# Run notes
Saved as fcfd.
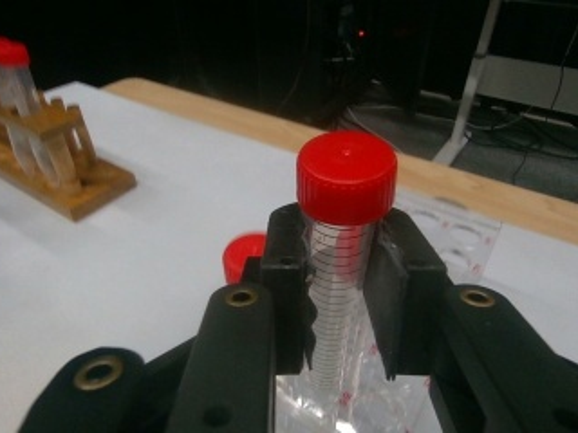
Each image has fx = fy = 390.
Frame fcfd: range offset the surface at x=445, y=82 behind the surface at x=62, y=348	175.9 centimeters
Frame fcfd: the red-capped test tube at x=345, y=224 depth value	7.2 centimeters
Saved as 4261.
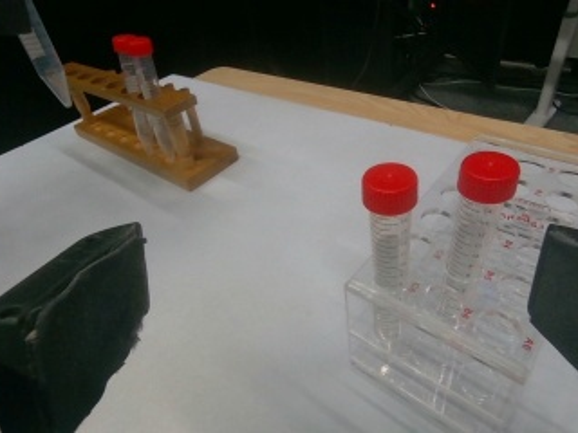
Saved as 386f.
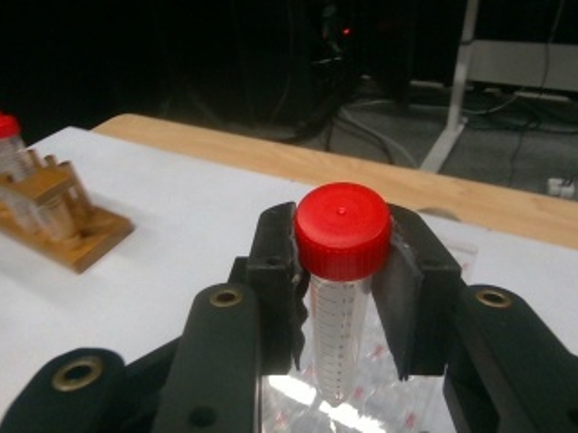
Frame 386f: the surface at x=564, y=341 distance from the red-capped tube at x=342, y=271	26.1 centimeters
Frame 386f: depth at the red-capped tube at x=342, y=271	7.2 centimeters
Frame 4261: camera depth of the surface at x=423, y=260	18.8 centimeters
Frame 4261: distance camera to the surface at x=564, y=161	22.8 centimeters
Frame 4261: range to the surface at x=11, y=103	95.6 centimeters
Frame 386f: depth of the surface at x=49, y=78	120.7 centimeters
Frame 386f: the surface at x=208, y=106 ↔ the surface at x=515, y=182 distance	121.9 centimeters
